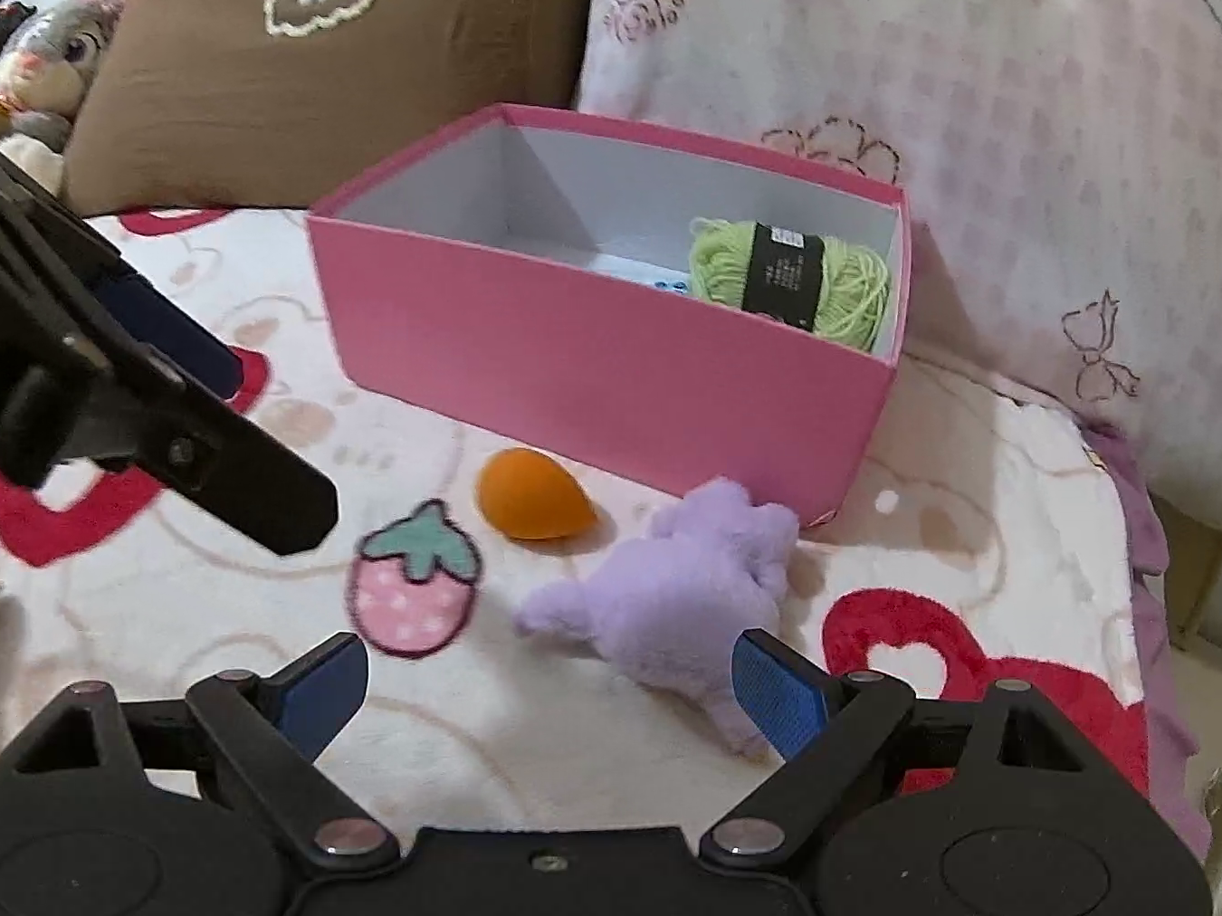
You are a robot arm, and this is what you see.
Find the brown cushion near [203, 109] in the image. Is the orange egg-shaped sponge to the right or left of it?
Right
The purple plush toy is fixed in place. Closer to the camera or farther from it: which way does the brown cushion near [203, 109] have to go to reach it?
Closer
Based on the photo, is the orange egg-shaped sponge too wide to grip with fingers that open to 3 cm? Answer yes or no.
Yes
